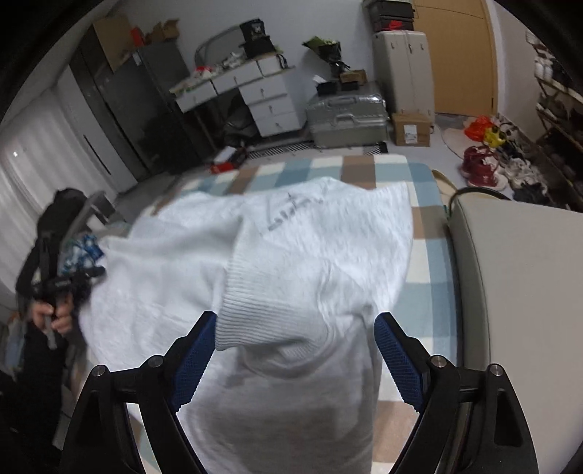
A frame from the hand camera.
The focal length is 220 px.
Is the surface at (347,177) nearer the camera than the surface at (404,127), or is it the reverse?

The surface at (347,177).

what depth is the surface at (412,276) at

23.2 centimetres.

Need depth of the surface at (267,443) from the camera.

13.2 centimetres.

